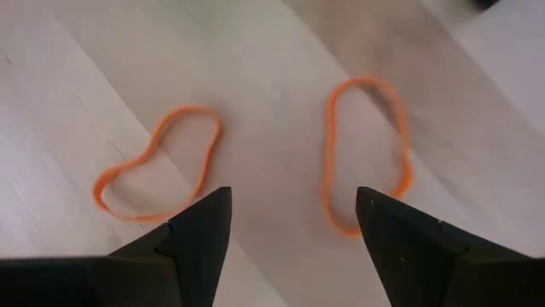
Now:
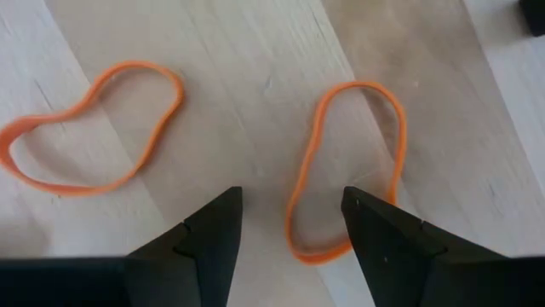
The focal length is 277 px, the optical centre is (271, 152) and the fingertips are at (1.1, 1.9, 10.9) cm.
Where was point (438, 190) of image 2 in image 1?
[448, 152]
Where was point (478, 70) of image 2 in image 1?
[448, 47]
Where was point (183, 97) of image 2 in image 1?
[221, 127]
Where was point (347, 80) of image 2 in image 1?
[344, 80]
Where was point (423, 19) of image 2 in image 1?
[390, 16]
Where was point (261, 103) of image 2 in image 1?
[281, 116]
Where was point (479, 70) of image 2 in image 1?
[449, 47]
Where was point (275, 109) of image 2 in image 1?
[293, 118]
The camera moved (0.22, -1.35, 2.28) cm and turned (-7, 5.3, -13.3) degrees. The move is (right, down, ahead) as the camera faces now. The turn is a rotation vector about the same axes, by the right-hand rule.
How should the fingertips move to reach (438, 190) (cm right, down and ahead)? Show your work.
In image 1: (448, 152)
Lens distortion: small
Corrected for the turn = (448, 152) rotated by (7, -5.3, 13.3) degrees = (413, 155)
Shift in y = 155 - 190 = -35 px
Pixels from centre = 155 - 152 = 3 px
Depth = (focal length · move down - pixels from centre · move ahead) / shift = (277 · (-1.35) - 3 · 2.28) / (-35) = (-373.95 - 6.84) / (-35) = -380.79 / (-35) = 10.9 cm
Right of the camera = (x - centre x) · depth / focal length = (438 - 271) · 10.9 / 277 = 6.6 cm
Down from the camera = (y - centre y) · depth / focal length = (190 - 152) · 10.9 / 277 = 1.5 cm
From the fingertips = (right, down, depth) - fingertips = (6.6, 1.5, 10.9) - (1.1, 1.9, 10.9) = (5.5, -0.4, 0.0) cm
Between the fingers? no
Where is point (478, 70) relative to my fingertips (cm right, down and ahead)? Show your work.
In image 1: (448, 47)
Lens distortion: small
Corrected for the turn = (448, 47) rotated by (7, -5.3, 13.3) degrees = (443, 55)
Shift in x = 443 - 478 = -35 px
Pixels from centre = 443 - 271 = 172 px
Depth = (focal length · move right - pixels from centre · move ahead) / shift = (277 · 0.22 - 172 · 2.28) / (-35) = (60.94 - 392.16) / (-35) = -331.22 / (-35) = 9.5 cm
Right of the camera = (x - centre x) · depth / focal length = (478 - 271) · 9.5 / 277 = 7.1 cm
Down from the camera = (y - centre y) · depth / focal length = (70 - 152) · 9.5 / 277 = -2.8 cm
From the fingertips = (right, down, depth) - fingertips = (7.1, -2.8, 9.5) - (1.1, 1.9, 10.9) = (6.0, -4.7, -1.4) cm
Between the fingers? no
